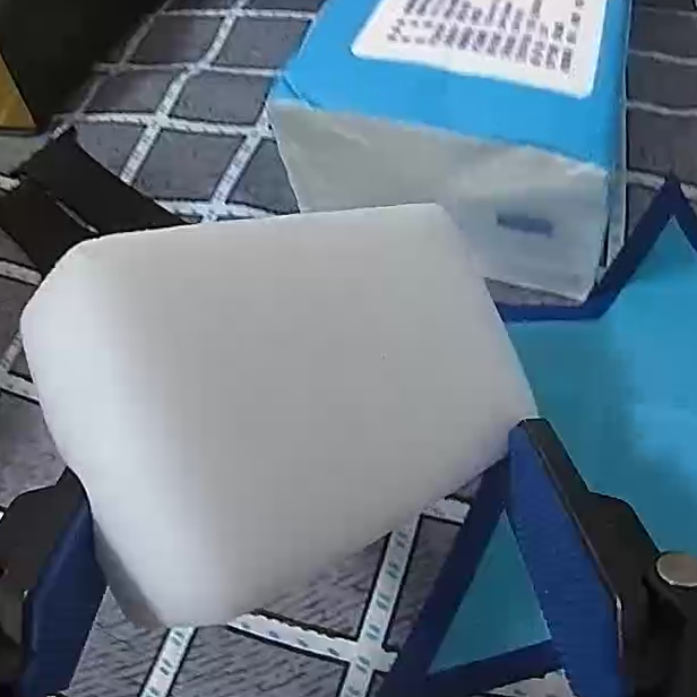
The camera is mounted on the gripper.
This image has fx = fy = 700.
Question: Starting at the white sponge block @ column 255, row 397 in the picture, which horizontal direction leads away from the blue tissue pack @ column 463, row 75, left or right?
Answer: left

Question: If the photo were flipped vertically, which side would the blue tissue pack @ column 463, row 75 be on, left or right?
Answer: right

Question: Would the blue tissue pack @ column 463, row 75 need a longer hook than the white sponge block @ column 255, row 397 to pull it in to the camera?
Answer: yes

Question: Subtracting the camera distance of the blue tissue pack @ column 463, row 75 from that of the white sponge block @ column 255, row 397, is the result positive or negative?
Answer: negative

